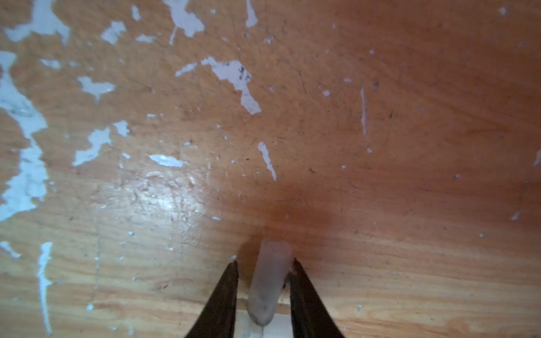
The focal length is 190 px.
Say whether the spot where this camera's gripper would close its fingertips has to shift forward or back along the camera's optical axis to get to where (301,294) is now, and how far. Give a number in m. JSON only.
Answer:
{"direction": "back", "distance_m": 0.023}

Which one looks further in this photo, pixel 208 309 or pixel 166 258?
pixel 166 258

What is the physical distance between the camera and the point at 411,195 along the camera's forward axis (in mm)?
101

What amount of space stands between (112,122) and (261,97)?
0.220 ft

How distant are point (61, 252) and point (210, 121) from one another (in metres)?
0.095

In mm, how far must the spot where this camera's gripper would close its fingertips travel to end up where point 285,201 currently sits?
35

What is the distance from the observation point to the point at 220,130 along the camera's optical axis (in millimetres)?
88

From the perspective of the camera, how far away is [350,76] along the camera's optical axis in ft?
0.288

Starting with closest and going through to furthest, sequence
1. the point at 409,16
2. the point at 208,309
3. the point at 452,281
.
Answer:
the point at 208,309 → the point at 409,16 → the point at 452,281

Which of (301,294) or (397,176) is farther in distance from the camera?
(397,176)

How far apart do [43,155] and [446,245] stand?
20.9 cm

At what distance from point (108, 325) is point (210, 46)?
14.4cm

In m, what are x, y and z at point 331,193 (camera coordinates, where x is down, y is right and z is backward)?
(0.014, 0.035, -0.097)

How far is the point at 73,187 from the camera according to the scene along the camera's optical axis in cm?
8.8

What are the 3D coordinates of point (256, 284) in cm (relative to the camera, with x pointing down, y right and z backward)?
(5.6, -0.4, -9.4)

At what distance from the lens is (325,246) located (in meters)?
0.103

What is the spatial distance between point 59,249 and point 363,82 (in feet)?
0.541

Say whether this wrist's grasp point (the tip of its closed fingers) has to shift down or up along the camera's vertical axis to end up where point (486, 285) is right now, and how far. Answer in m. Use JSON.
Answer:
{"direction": "down", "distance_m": 0.019}

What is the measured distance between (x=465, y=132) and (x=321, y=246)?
92 mm

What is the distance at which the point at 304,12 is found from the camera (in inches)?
3.22

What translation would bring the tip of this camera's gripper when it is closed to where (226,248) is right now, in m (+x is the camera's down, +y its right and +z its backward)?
(-0.009, -0.019, -0.004)

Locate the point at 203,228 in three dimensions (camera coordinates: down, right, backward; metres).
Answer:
(0.031, -0.031, -0.096)

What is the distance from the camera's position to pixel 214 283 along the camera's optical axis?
10.2cm

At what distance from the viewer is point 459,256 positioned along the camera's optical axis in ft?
0.361

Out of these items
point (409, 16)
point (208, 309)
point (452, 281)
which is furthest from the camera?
point (452, 281)

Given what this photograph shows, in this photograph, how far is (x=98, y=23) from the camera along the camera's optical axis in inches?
3.03

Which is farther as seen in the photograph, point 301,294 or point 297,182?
point 297,182
